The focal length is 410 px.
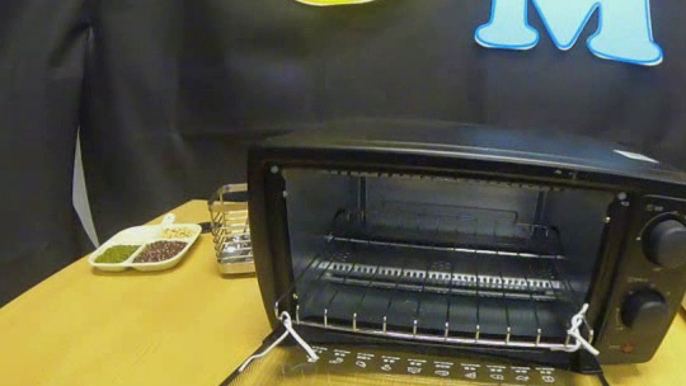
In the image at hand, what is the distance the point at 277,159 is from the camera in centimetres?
27.1

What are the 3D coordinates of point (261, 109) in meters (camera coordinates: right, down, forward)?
(-0.156, -0.174, 0.728)

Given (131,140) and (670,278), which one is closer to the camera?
(670,278)

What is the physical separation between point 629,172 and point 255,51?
0.665m

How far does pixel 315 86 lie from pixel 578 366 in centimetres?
61.5

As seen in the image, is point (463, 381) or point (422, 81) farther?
point (422, 81)

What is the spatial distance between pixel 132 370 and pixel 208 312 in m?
0.115

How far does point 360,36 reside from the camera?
0.648m

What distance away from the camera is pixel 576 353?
0.260 meters

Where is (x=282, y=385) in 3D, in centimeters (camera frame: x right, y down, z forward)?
(-5.6, 16.5, 28.3)

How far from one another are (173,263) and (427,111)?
45.9 centimetres

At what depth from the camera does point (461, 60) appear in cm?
61.0

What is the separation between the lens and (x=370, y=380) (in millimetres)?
288

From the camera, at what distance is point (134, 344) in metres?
0.332

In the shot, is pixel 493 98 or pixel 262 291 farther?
pixel 493 98

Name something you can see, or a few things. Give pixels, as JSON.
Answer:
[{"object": "round wooden table", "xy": [67, 380]}, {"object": "wire rack", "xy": [435, 285]}, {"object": "black toaster oven", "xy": [473, 248]}, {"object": "wire holder", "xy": [233, 230]}]

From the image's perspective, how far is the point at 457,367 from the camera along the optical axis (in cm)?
29.3

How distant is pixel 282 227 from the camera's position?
291 millimetres
